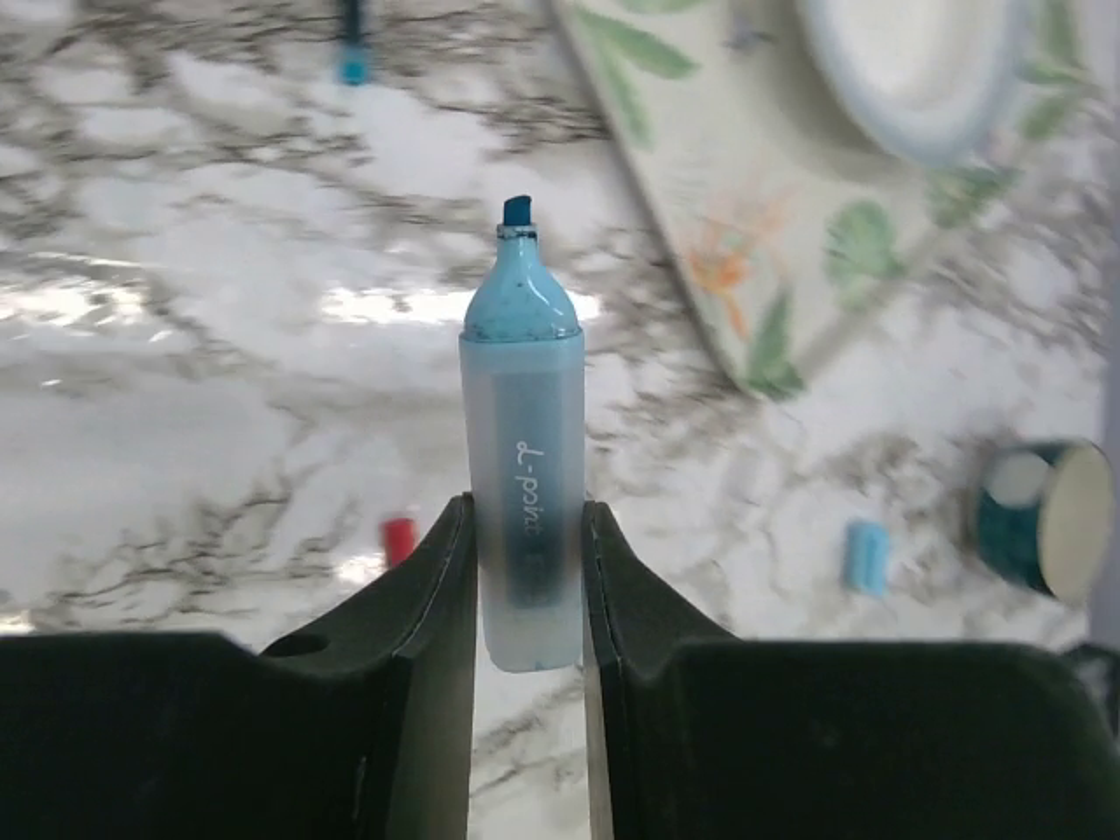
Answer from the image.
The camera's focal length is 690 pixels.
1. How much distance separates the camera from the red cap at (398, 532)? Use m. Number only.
0.277
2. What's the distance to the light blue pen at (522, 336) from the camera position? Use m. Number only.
0.121
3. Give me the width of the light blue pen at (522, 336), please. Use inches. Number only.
0.9
